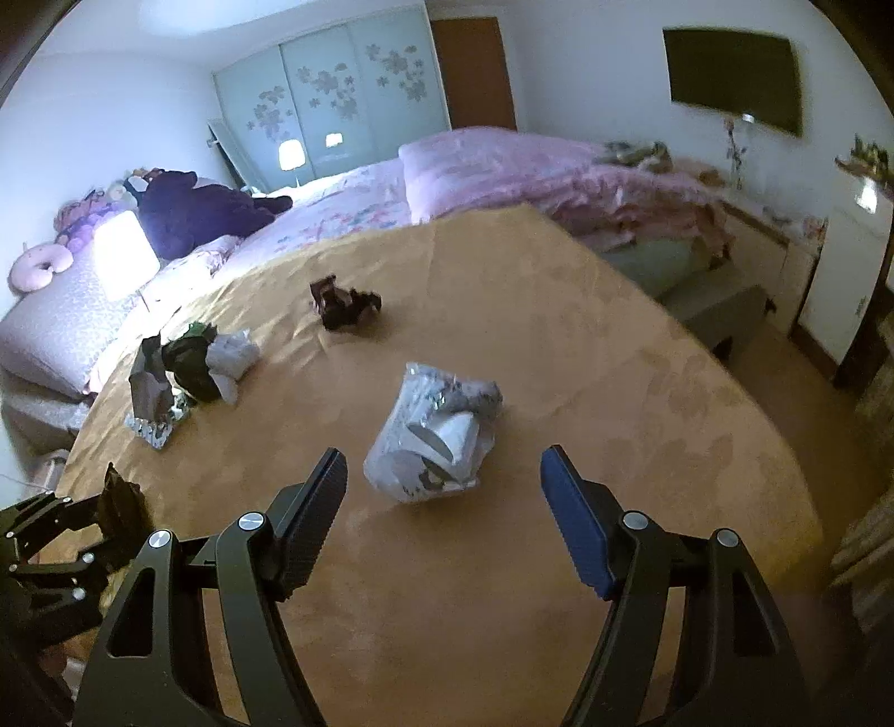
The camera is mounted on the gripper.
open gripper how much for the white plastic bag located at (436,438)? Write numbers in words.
Forty-five millimetres.
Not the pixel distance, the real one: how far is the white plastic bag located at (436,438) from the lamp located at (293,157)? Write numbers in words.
Two thousand four hundred fourteen millimetres.
